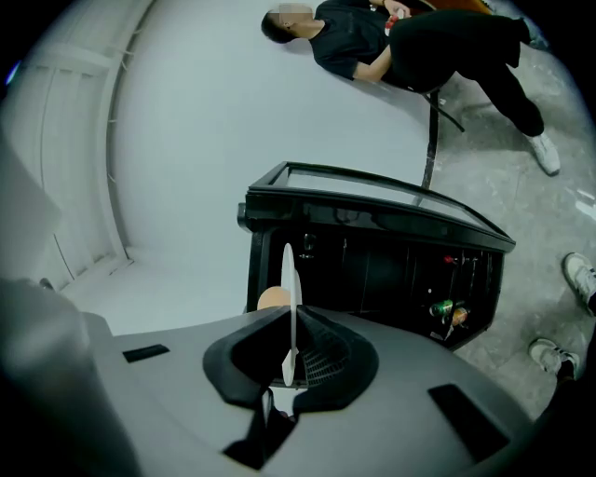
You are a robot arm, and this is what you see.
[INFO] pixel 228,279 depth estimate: 99.7 cm.
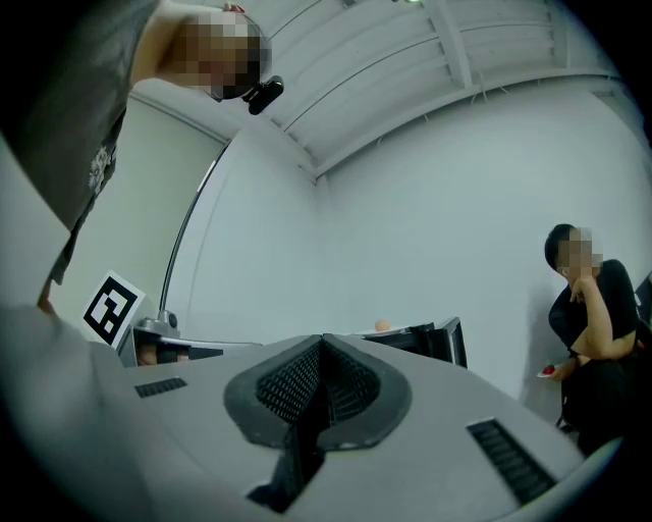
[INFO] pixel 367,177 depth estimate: 134.2 cm.
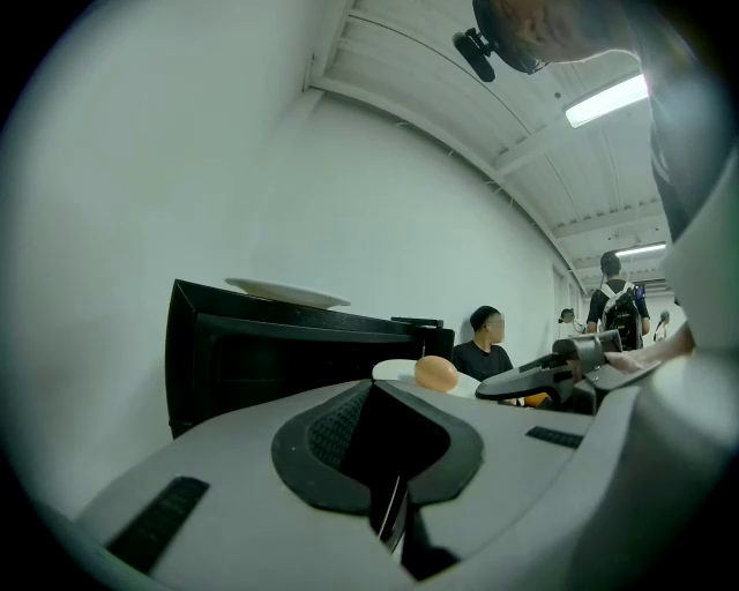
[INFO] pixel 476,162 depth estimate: 128.5 cm.
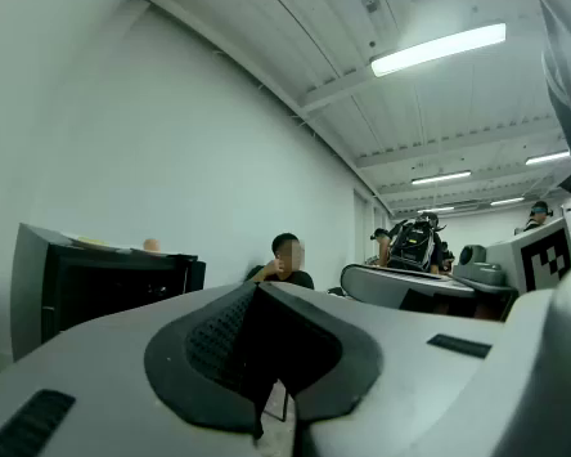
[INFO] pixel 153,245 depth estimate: 43.3 cm.
